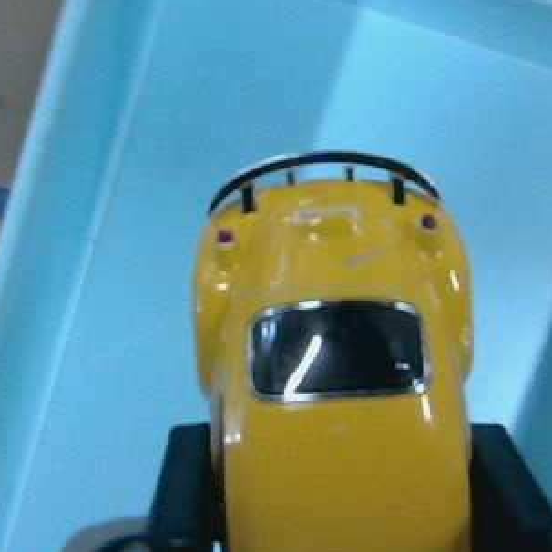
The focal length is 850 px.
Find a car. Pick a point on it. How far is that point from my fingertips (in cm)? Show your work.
Where the fingertips would meet: at (335, 472), depth ≈ 16.0 cm
Car: at (332, 303), depth ≈ 13.8 cm
Forward = object depth - fingertip depth = 13.8 - 16.0 = -2.2 cm
Right of the fingertips ≈ -0.2 cm
Down from the fingertips ≈ -3.6 cm
Straight-line distance = √(forward² + right² + down²) = √((-2.2)² + (-0.2)² + (-3.6)²) = 4.2 cm
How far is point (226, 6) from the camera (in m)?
0.265
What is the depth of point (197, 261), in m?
0.155
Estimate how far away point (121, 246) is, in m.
0.274
